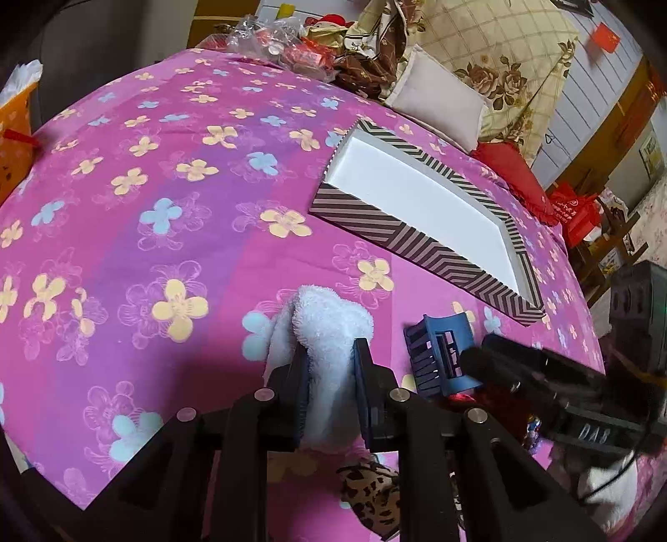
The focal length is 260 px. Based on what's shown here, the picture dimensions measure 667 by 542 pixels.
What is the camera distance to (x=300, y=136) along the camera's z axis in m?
0.30

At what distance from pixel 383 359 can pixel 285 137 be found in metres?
0.28

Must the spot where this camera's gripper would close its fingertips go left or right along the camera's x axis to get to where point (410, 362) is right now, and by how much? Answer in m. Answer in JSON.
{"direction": "right", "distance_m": 0.059}

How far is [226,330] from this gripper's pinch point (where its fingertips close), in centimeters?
6.9

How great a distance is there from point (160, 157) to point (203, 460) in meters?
0.27

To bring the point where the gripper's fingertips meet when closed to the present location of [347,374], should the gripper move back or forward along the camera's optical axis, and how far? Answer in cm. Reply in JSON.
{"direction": "back", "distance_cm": 2.7}

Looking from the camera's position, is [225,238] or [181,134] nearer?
[225,238]

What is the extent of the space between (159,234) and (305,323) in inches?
5.59

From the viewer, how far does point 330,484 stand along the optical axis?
11.7cm

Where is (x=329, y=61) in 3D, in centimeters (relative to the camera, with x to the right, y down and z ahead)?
(-1.4, -73.3, 63.0)

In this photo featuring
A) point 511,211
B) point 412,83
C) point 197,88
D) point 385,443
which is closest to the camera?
point 385,443

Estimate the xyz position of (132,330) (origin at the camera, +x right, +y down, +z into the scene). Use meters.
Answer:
(-0.125, 0.031, 0.121)

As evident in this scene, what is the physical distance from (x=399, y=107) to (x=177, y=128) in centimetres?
77.4

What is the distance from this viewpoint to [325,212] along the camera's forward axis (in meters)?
0.22

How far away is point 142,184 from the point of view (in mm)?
177

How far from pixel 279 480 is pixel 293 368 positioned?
0.08 m

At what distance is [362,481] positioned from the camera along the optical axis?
0.320 ft

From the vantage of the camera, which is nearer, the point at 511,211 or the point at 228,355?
the point at 228,355

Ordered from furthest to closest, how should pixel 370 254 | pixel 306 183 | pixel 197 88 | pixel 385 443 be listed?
1. pixel 197 88
2. pixel 306 183
3. pixel 370 254
4. pixel 385 443

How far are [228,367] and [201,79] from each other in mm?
529

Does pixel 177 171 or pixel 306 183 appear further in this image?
pixel 306 183

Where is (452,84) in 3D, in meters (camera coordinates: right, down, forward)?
(0.474, -0.780, 0.719)

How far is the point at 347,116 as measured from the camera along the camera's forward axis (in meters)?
0.43

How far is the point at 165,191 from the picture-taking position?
0.18 metres

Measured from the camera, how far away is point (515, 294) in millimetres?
237

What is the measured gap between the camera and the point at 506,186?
2.095ft

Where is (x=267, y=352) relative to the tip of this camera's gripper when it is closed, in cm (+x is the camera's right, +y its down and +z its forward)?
(-4.1, 1.0, 2.0)
